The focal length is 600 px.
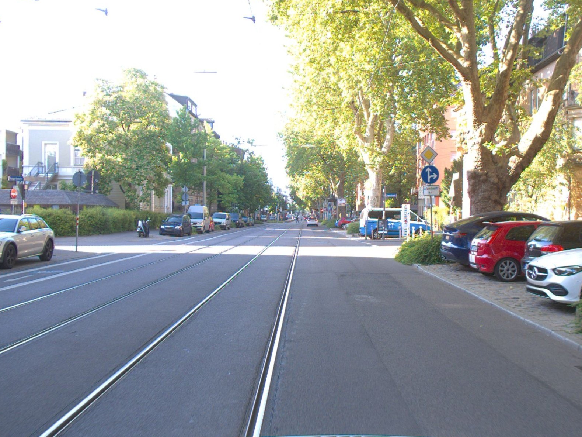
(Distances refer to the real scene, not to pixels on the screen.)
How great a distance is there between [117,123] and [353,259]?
3670 cm

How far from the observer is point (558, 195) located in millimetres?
36948

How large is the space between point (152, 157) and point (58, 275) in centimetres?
3829

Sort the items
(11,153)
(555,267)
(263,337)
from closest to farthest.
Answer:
(263,337)
(555,267)
(11,153)

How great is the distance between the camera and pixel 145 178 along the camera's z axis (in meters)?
50.3

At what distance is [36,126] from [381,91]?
1379 inches

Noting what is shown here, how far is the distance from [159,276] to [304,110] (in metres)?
35.7

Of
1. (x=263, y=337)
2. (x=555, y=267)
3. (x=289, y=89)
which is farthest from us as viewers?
(x=289, y=89)

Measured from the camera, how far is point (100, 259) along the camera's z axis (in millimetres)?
21793

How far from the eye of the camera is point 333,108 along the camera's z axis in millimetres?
50471

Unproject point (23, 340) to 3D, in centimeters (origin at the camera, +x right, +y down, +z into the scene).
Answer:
(-332, 145, 759)

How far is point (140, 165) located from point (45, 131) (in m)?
13.7

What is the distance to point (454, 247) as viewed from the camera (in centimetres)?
1662

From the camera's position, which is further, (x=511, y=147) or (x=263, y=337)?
(x=511, y=147)

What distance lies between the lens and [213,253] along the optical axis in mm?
24502

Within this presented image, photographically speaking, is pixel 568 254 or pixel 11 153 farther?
pixel 11 153

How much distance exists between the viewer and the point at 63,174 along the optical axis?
5857 centimetres

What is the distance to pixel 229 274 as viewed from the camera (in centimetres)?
1571

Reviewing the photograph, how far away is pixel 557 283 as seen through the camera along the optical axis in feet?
31.0

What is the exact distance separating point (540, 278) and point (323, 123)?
1891 inches

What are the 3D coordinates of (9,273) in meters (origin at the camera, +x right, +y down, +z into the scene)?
(-7.81, 1.46, 16.98)

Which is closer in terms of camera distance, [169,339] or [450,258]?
[169,339]

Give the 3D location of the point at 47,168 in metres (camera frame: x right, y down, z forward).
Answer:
(-23.52, -4.63, 58.91)
